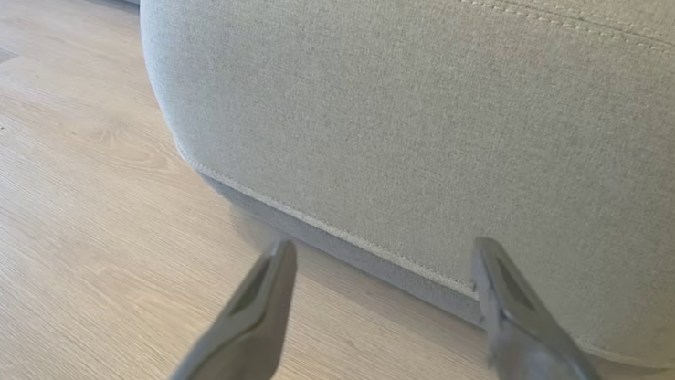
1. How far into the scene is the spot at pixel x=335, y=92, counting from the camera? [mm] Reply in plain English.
From the viewpoint of this photo, the spot at pixel x=335, y=92 is 334mm away.
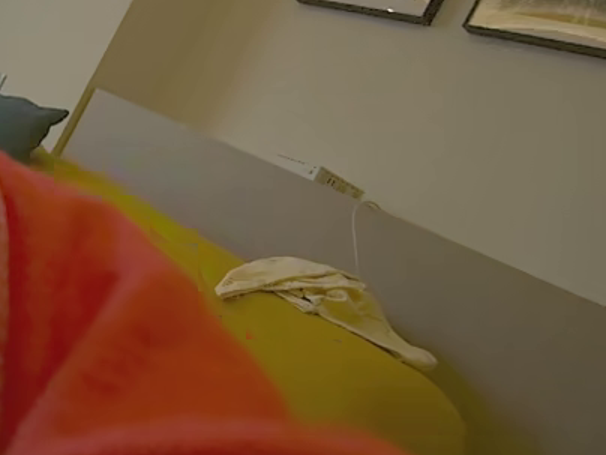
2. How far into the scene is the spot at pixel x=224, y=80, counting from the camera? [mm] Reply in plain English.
From the viewpoint of this photo, the spot at pixel x=224, y=80 is 2095mm away.
